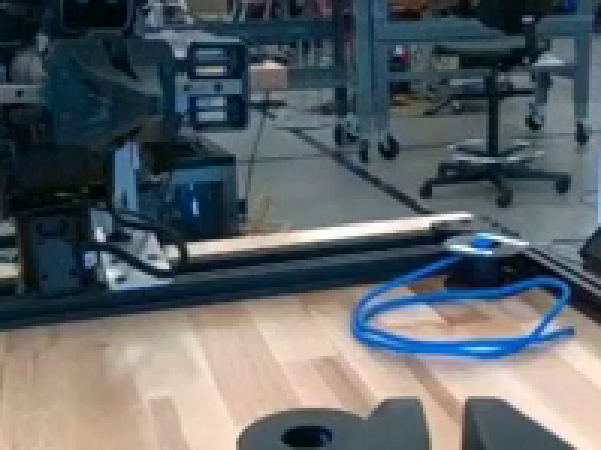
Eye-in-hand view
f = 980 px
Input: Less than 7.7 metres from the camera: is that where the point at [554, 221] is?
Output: Yes.
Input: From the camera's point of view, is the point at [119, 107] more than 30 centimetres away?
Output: Yes.
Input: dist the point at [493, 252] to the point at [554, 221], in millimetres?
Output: 3284
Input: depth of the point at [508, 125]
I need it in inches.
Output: 216.5
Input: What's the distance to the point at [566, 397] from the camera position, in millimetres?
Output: 551
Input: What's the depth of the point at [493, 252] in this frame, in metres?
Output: 0.750
